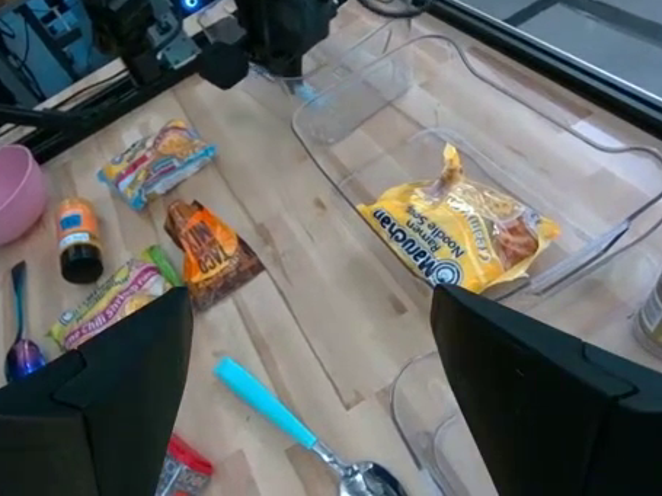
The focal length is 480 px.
False or true: from the camera, it is false that the yellow noodle packet at <460, 232> is right of the orange-brown snack packet at <220, 261>? Answer in JSON.

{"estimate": "false"}

If the yellow noodle packet at <460, 232> were moved slightly leftward in the frame, would it get farther from the orange-brown snack packet at <220, 261> in the image? Answer in JSON.

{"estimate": "no"}

